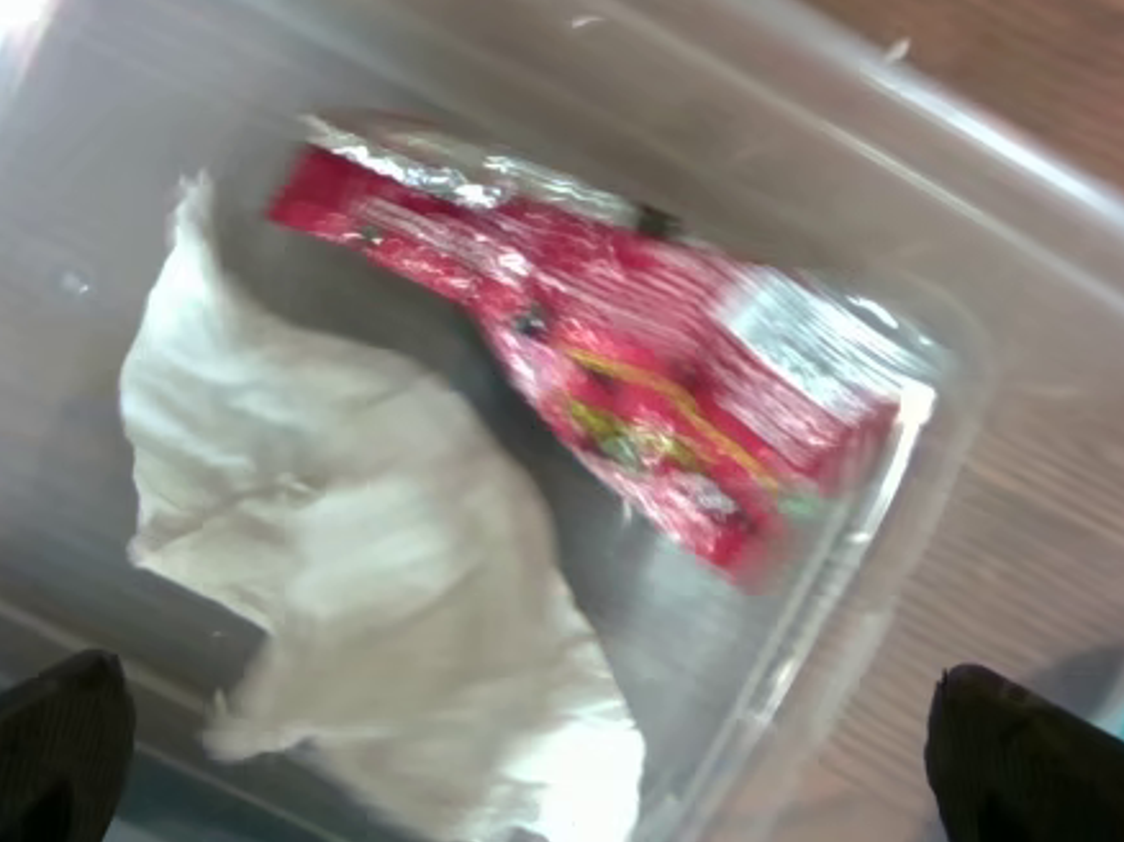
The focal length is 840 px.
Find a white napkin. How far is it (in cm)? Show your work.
Location: (340, 506)
Endpoints: (215, 600), (521, 473)
Apparent span = √((521 - 215)² + (600 - 473)²) = 331 px
Real span ≈ 7.2 cm
Depth = focal length · real span / apparent span = 840 · 7.2 / 331 = 18.3 cm
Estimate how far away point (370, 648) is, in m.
0.180
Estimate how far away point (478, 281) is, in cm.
16.5
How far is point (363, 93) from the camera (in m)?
0.209
